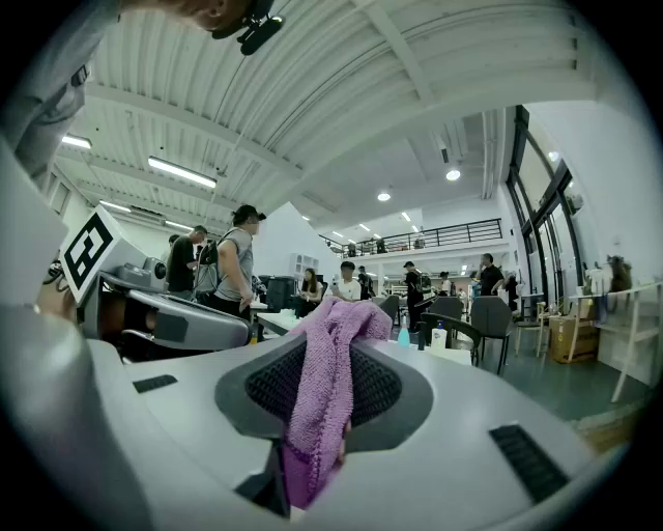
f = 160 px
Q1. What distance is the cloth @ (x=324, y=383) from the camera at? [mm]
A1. Somewhere near 78 mm.

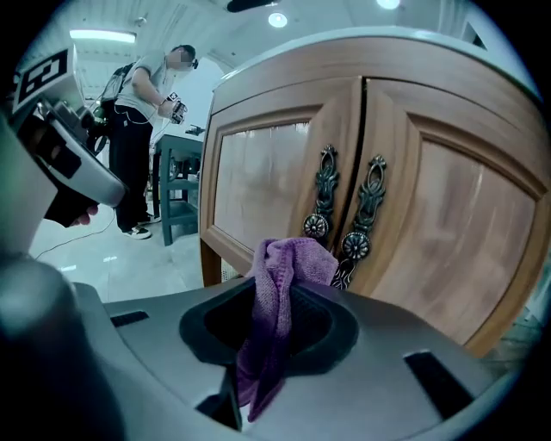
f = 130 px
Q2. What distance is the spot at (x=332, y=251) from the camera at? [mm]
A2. Somewhere near 115 mm.

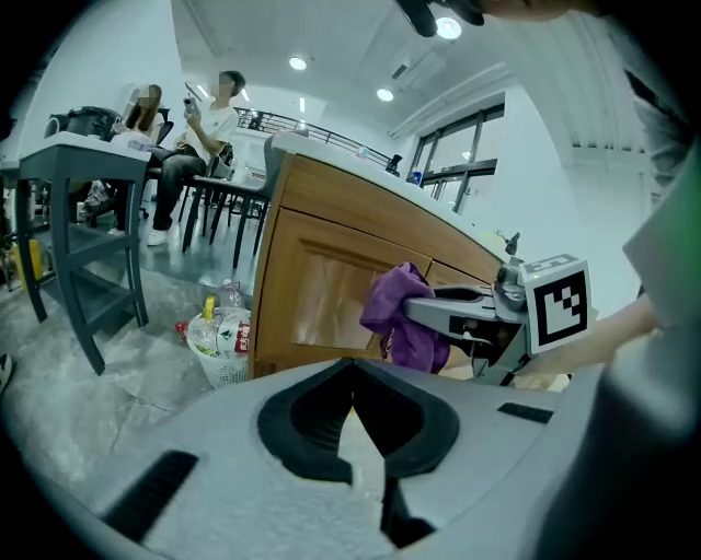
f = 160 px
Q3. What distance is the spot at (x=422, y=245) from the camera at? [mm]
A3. Somewhere near 281 mm.

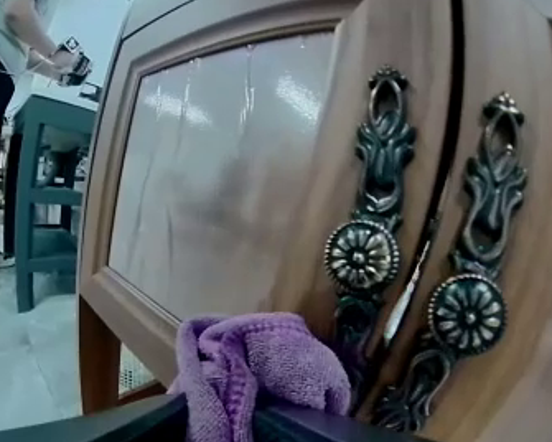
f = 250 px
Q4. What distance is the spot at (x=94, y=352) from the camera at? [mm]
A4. Somewhere near 235 mm.

